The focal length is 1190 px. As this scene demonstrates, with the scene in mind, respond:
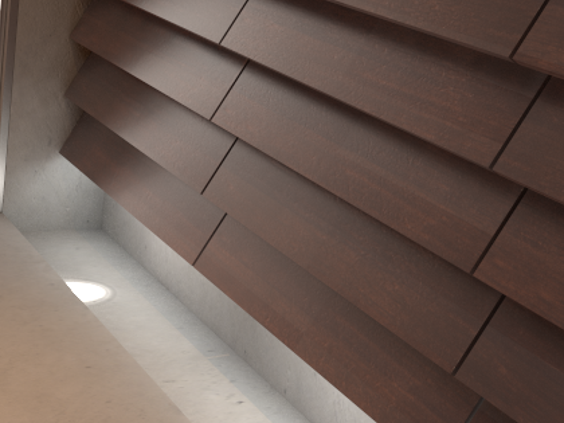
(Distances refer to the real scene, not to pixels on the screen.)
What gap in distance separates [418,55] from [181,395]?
110cm

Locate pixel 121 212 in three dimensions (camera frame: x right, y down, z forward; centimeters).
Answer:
(-52, 1, 381)

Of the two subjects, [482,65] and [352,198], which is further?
[352,198]

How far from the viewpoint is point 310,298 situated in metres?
2.64

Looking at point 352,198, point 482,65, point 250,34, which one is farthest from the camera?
point 250,34

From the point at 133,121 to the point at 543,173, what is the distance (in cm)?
162

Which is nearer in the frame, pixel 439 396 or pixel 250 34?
pixel 439 396

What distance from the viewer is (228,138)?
9.73ft

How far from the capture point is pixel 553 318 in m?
1.94

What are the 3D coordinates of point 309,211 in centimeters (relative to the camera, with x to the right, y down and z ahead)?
(6, 0, 262)

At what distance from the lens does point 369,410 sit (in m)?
2.38

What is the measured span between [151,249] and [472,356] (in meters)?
1.66

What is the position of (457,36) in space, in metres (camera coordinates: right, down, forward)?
(0.30, -0.30, 2.10)

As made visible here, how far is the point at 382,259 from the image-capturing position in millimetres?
2402

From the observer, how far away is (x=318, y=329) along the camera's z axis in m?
2.58

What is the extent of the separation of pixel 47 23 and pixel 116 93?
361mm

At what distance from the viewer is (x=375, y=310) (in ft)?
7.73

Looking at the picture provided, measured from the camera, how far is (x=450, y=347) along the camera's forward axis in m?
2.19

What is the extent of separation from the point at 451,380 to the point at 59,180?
6.24 ft

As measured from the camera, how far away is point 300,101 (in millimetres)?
2660

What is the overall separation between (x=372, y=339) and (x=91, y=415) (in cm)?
64

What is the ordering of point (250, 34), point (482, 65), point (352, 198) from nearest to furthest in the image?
point (482, 65)
point (352, 198)
point (250, 34)
